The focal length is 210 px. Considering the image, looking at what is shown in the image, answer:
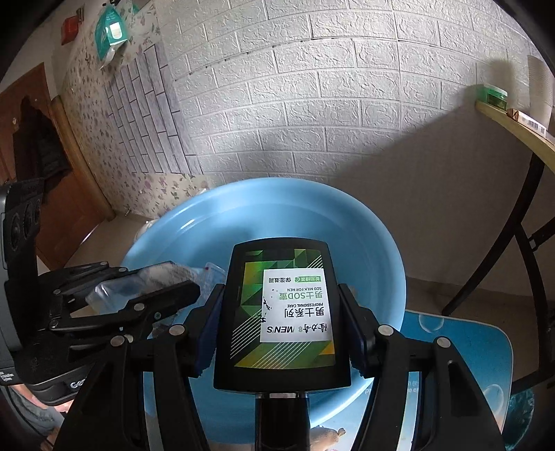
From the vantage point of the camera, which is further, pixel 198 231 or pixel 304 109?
pixel 304 109

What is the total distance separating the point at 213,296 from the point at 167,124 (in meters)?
0.84

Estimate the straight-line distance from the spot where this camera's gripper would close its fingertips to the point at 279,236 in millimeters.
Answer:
126

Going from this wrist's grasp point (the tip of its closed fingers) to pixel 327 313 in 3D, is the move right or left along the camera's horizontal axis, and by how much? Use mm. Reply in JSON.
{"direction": "right", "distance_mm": 21}

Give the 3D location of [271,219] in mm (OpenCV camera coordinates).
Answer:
(-9, -17, 248)

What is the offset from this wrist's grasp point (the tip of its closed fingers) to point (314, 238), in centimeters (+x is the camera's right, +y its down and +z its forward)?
(3.7, -3.2, 9.7)

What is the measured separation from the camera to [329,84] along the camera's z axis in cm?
39.4

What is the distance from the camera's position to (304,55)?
36.1 centimetres

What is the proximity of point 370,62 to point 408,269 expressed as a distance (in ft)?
2.19

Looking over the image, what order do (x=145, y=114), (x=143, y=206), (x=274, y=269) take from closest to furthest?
1. (x=274, y=269)
2. (x=145, y=114)
3. (x=143, y=206)

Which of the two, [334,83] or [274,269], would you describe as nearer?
[274,269]

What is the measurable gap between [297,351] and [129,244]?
160.8 centimetres

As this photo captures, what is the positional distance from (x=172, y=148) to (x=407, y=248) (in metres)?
0.97

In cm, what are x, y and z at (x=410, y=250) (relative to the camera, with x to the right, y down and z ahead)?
(43.6, 5.4, 61.0)

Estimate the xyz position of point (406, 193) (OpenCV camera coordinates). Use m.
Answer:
(0.344, -0.109, 0.495)

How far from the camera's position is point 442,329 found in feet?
0.52

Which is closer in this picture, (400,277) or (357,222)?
(400,277)

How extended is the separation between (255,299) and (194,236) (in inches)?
6.60

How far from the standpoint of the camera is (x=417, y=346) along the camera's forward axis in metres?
0.06

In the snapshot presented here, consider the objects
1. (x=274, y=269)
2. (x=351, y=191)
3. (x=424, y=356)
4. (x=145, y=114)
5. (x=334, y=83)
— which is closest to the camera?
(x=424, y=356)

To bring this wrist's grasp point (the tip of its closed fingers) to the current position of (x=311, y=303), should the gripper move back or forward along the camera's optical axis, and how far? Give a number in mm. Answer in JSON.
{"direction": "back", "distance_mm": 33}

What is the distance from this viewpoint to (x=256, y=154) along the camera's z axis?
623mm

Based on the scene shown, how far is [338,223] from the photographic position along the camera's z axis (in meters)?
0.20

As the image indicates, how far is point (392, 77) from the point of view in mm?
318

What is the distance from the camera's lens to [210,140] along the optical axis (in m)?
0.65

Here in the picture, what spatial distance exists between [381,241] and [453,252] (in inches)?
24.53

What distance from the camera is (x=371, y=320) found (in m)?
0.08
